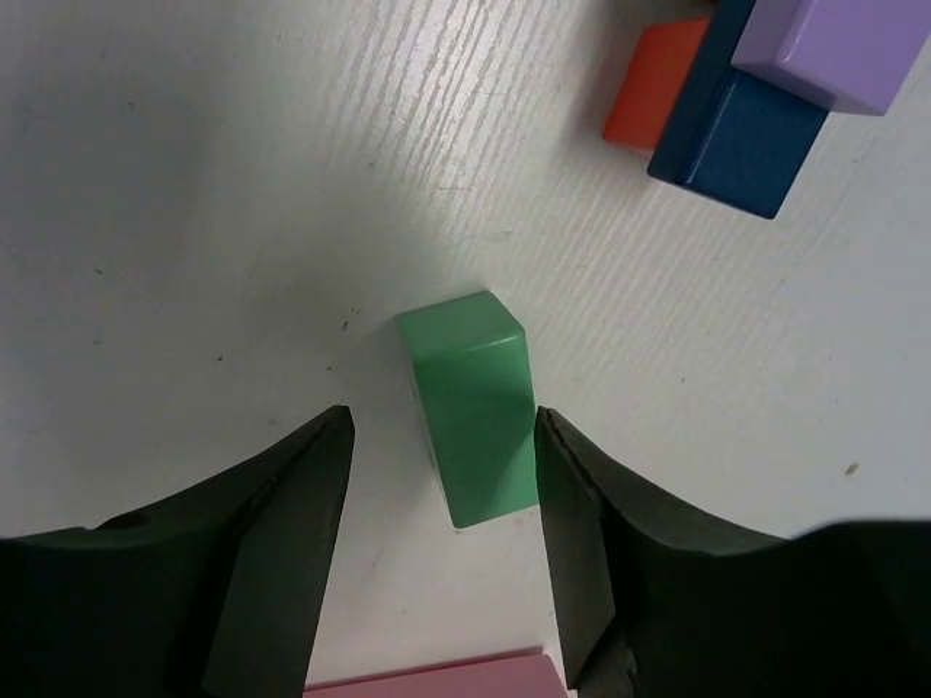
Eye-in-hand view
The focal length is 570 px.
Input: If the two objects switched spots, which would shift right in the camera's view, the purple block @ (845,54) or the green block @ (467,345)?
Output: the green block
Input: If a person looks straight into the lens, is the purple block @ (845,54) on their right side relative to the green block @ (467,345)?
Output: no
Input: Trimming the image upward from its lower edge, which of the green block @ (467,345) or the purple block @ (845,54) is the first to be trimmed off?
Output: the green block
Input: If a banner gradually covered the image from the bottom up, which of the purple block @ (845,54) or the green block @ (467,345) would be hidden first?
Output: the green block
